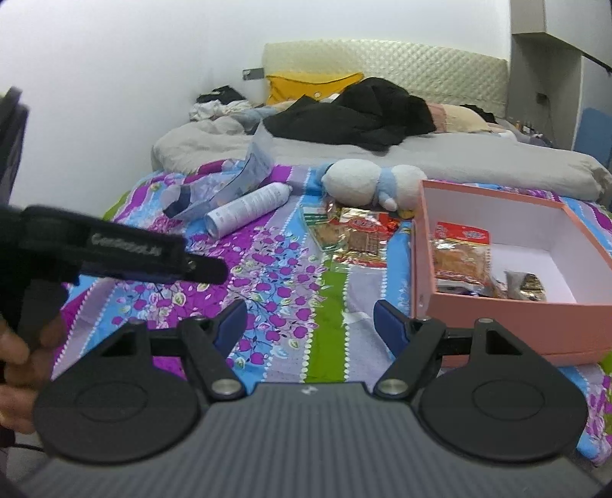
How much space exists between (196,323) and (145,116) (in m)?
1.694

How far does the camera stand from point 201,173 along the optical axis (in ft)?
2.554

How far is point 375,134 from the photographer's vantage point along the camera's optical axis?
871 millimetres

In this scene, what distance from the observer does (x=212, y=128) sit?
1.006 m

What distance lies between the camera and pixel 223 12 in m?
1.654

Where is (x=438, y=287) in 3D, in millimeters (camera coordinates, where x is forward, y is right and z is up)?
(359, 175, -68)

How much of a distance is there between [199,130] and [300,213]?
2.095ft

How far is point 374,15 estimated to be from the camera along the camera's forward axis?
1536 mm

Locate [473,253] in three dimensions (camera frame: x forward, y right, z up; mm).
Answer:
(403, 260, -25)

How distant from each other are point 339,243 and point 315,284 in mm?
105

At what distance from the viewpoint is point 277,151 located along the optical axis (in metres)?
0.830

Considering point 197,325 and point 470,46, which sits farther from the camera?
point 470,46

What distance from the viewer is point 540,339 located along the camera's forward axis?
235 mm

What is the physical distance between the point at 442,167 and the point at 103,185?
144.2 cm

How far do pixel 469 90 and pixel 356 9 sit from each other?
99.8cm

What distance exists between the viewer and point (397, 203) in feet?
1.888

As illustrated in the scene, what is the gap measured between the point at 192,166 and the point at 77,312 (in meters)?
0.605

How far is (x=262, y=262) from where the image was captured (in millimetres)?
493

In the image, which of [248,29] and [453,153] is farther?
[248,29]

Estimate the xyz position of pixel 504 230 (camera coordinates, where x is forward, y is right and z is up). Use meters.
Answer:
(0.482, 0.393, 0.014)

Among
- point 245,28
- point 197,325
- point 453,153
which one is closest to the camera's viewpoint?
point 197,325

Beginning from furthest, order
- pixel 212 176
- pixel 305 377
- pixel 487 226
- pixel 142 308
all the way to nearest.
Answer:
pixel 212 176 > pixel 487 226 > pixel 142 308 > pixel 305 377

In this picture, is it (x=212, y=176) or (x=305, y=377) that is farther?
(x=212, y=176)
